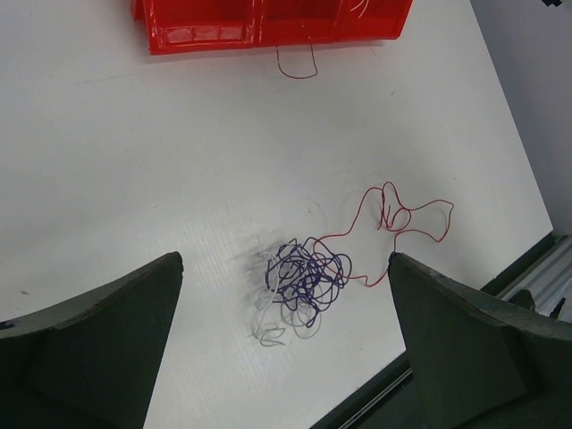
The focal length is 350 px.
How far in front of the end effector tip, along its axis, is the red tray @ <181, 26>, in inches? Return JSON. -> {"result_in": 11.6}
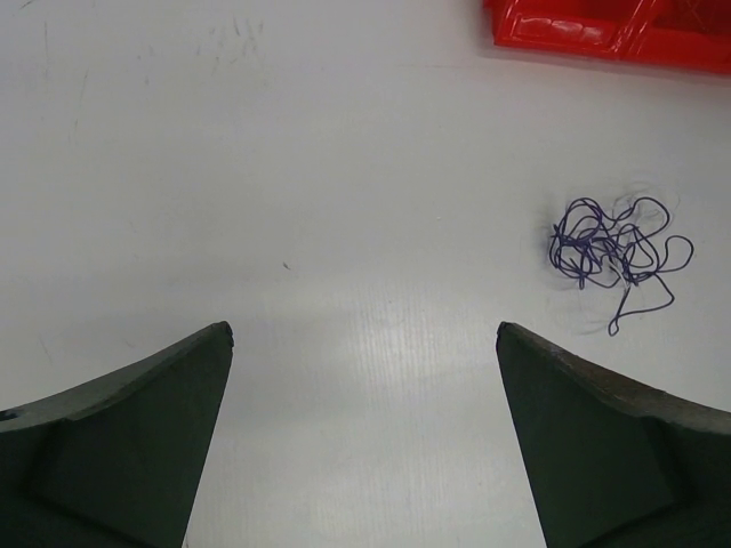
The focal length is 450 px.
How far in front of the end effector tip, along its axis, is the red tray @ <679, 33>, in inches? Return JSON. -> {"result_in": 13.0}
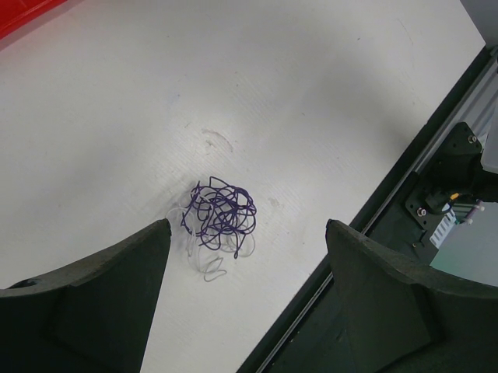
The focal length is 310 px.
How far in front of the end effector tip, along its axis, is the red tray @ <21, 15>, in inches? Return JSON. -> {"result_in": 9.3}
